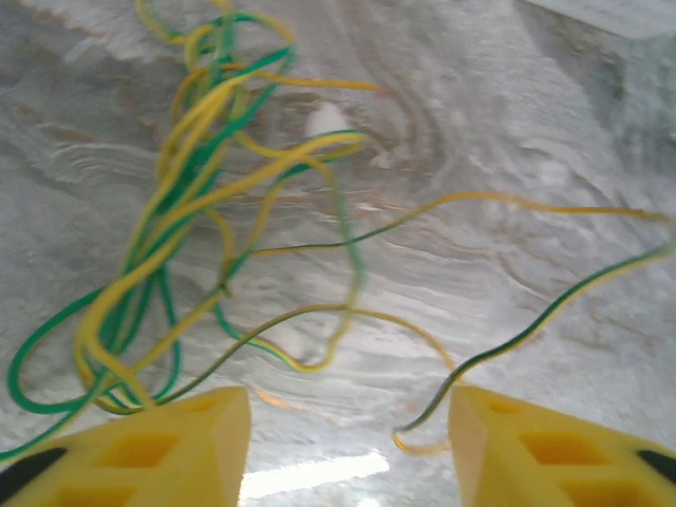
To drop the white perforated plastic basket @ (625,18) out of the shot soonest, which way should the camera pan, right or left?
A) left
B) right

A) left

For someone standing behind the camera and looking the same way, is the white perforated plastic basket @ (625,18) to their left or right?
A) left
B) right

B) right

